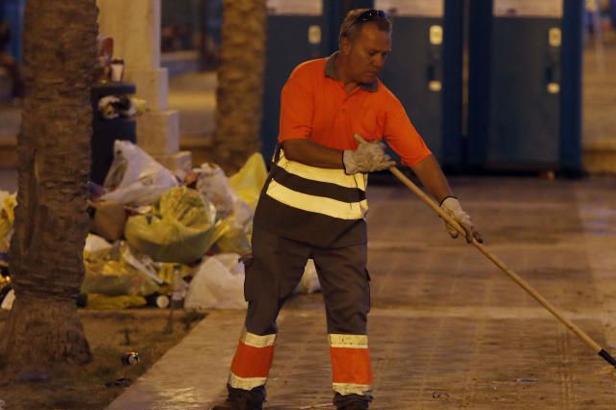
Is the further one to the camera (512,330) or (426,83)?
(426,83)

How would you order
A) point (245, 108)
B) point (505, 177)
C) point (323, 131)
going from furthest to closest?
point (505, 177) > point (245, 108) > point (323, 131)

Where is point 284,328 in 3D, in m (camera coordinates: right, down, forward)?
(-0.13, 0.69, 15.54)

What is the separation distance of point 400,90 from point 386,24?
60.3 ft

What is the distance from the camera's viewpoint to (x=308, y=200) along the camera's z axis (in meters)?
11.5

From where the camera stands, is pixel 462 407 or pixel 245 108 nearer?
pixel 462 407

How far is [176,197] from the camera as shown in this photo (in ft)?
57.0

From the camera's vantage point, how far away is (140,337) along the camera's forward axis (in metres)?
15.6

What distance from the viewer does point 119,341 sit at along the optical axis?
1537 centimetres

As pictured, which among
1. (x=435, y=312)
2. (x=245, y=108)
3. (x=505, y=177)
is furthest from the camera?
(x=505, y=177)

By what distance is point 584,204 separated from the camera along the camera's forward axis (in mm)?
26067

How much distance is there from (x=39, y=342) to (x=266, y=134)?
52.6 ft

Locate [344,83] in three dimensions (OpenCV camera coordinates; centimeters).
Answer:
(15, -49, 1137)

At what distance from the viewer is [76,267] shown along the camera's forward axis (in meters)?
13.9

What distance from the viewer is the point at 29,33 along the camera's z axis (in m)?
13.6

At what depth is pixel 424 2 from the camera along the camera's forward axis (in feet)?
96.4

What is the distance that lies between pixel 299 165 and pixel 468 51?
18896mm

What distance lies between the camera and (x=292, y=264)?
11670mm

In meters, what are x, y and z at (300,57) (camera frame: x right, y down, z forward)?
(-0.08, -1.56, 29.57)

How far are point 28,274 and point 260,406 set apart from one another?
2369 mm

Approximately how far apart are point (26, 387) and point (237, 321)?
2729mm

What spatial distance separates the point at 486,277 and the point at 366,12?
7540mm
